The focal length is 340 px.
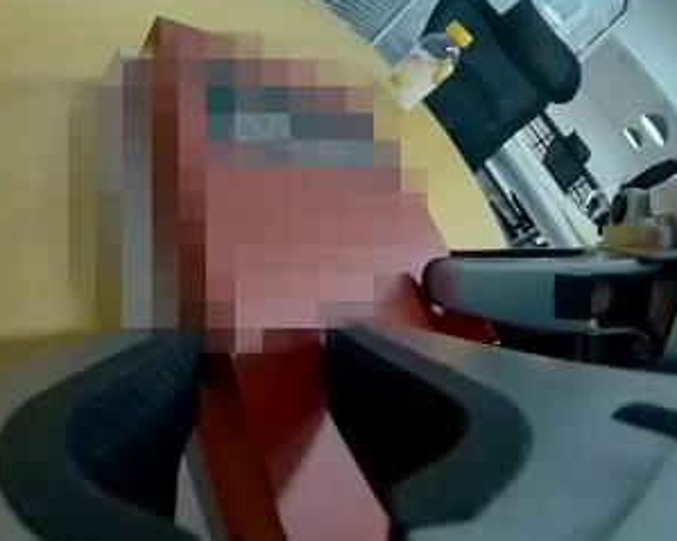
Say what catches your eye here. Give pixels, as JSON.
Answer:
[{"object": "book", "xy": [277, 526]}]

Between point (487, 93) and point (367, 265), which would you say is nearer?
point (367, 265)

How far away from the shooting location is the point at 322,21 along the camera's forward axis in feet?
1.76

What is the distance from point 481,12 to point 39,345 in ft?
3.26

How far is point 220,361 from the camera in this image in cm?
10.1

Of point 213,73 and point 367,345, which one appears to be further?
point 213,73

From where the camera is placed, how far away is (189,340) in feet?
0.29

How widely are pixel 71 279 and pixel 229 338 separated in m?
0.09

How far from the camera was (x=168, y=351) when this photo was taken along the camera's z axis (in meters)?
0.08

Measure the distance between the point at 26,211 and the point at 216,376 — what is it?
0.12 m

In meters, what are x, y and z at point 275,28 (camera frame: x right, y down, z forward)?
(-0.076, -0.326, 0.381)

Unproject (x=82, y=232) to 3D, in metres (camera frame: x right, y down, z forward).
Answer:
(-0.123, -0.012, 0.139)

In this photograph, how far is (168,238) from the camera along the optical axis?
0.11 metres

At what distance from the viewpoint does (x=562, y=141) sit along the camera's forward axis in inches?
108.81

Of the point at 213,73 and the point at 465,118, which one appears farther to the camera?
the point at 465,118

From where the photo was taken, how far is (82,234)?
0.14 meters

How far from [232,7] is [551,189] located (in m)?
1.65

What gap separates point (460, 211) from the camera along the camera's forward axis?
0.51m
